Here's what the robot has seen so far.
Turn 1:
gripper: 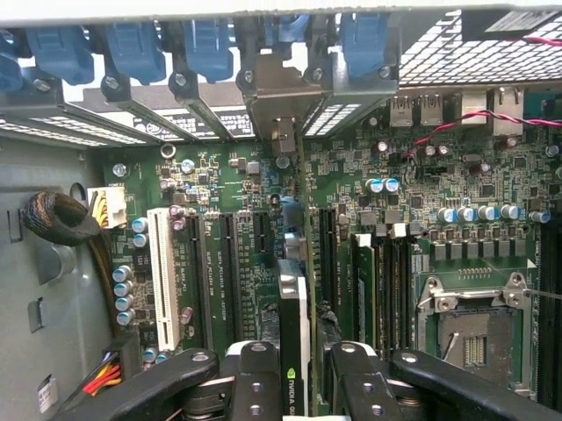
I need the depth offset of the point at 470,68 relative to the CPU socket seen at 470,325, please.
-7.2 cm
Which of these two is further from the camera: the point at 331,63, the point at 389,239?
the point at 389,239
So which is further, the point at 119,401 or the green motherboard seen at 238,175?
the green motherboard seen at 238,175
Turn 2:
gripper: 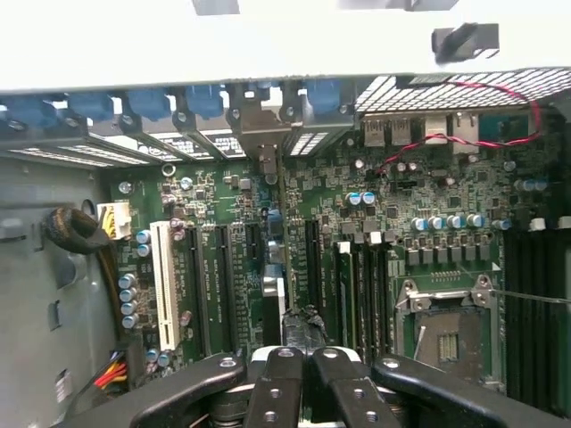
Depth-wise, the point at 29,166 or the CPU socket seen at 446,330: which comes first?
the point at 29,166
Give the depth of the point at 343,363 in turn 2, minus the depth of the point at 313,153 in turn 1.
-10.8 cm
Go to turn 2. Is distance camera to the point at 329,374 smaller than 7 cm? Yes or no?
no
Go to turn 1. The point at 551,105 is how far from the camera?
21.0 cm
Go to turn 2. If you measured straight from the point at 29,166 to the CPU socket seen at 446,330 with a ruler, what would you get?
27.8 cm
